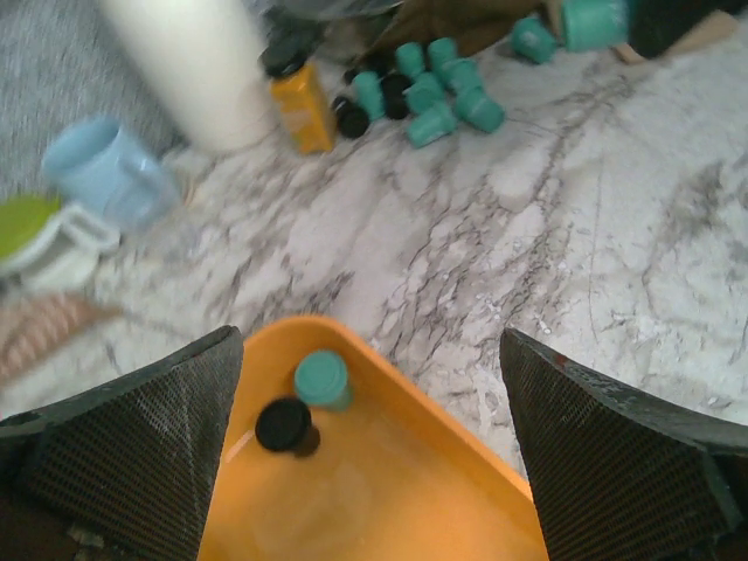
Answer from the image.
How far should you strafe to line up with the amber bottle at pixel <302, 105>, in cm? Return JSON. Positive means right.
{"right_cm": -6.2}
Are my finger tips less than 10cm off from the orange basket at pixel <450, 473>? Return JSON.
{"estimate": false}
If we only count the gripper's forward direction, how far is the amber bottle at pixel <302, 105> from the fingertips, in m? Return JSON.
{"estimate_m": 0.327}
